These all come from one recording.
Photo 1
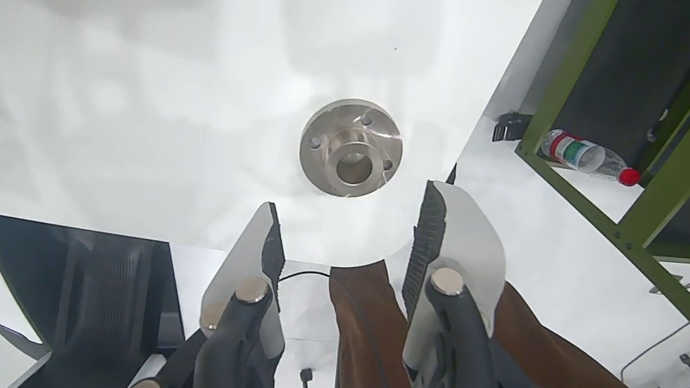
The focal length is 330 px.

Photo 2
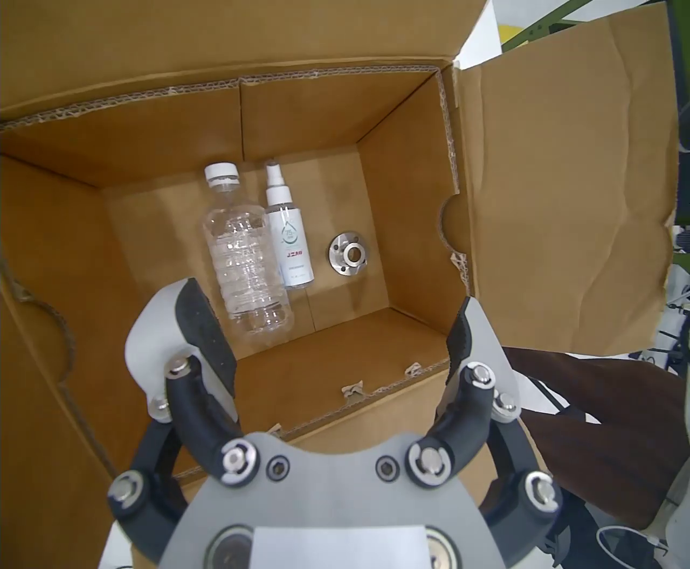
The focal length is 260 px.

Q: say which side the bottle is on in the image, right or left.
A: Left.
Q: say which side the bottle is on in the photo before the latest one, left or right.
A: Right.
